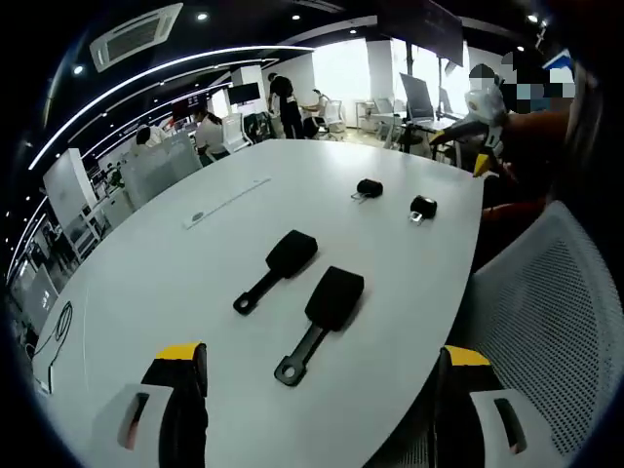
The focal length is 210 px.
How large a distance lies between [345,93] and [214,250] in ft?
14.383

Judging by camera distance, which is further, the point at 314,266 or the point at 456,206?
the point at 456,206

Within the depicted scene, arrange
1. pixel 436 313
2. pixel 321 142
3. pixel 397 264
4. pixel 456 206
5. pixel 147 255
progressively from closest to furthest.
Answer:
1. pixel 436 313
2. pixel 397 264
3. pixel 456 206
4. pixel 147 255
5. pixel 321 142

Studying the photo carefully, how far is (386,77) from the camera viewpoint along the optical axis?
106.17 inches

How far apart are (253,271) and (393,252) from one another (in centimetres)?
22.4

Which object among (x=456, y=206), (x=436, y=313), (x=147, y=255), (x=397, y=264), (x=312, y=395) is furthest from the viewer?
(x=147, y=255)

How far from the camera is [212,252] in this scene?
37.7 cm

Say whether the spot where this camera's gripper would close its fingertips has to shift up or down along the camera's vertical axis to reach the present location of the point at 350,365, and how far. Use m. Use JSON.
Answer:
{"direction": "down", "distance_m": 0.071}

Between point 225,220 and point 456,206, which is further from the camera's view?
point 225,220

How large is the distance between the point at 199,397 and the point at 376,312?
21.9 centimetres

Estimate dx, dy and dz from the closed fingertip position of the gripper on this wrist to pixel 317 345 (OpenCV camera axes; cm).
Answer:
(-0.8, 5.5, 10.6)

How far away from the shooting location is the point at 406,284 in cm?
26.3

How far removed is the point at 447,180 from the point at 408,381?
1.568ft

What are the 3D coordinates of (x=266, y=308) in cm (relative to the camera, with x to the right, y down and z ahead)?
(-7.5, 8.4, 27.0)

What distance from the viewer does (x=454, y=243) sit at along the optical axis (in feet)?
0.975

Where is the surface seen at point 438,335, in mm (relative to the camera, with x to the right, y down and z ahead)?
(139, 105, 201)

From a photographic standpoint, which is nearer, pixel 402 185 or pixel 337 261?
pixel 337 261

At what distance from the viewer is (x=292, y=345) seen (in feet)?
0.744

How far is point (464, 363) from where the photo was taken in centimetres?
7.2

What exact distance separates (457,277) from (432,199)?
20.8 centimetres

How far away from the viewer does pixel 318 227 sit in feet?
1.233

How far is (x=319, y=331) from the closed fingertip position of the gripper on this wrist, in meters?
0.122

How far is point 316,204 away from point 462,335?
1.198ft

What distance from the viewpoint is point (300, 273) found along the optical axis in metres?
0.306

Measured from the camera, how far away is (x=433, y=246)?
0.989 feet

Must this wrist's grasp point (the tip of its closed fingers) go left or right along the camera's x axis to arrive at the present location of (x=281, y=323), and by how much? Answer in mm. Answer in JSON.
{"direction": "left", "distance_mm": 55}

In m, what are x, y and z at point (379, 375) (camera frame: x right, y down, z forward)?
(0.063, 0.138, 0.185)
